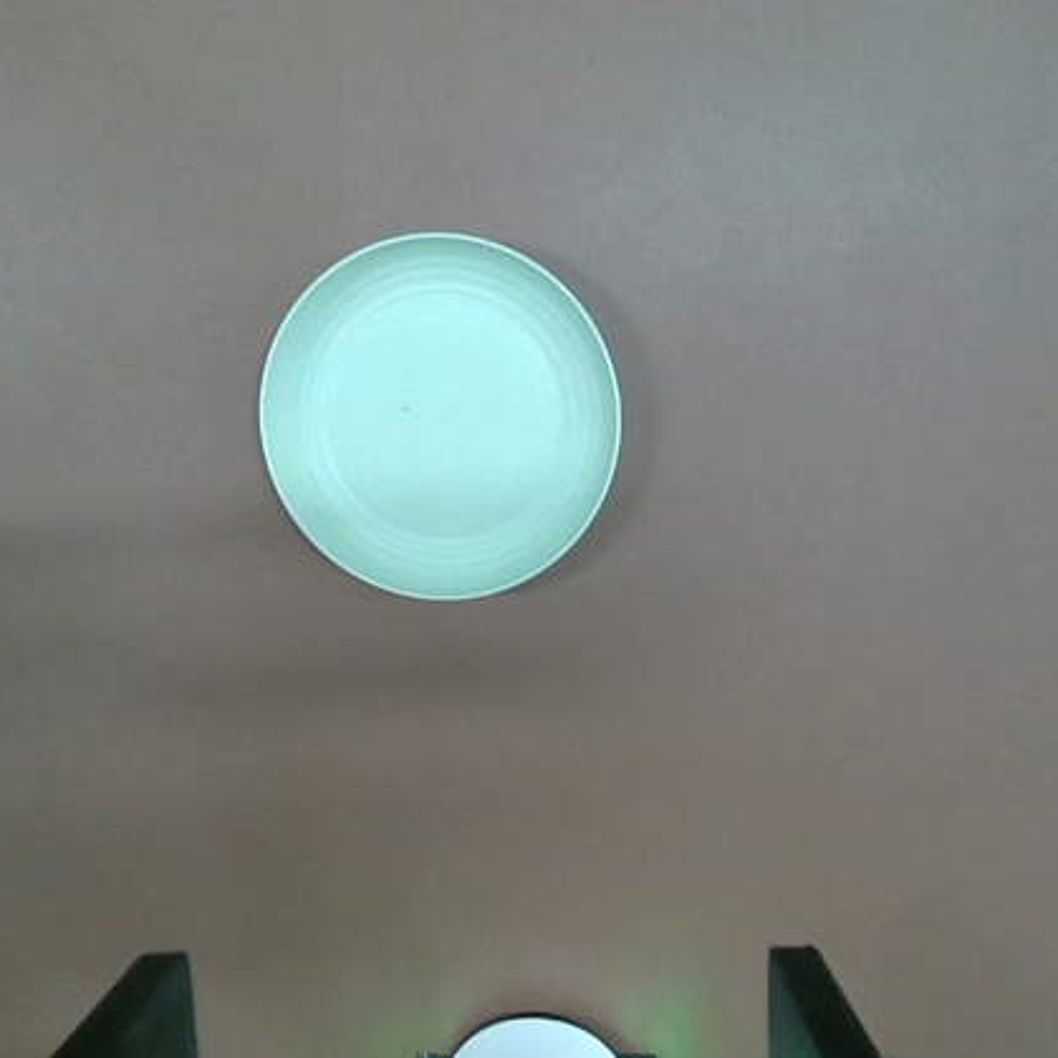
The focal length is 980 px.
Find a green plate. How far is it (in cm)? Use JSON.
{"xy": [443, 390], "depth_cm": 61.7}
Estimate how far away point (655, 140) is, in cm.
57.7
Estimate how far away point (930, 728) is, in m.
0.670
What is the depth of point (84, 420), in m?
0.636
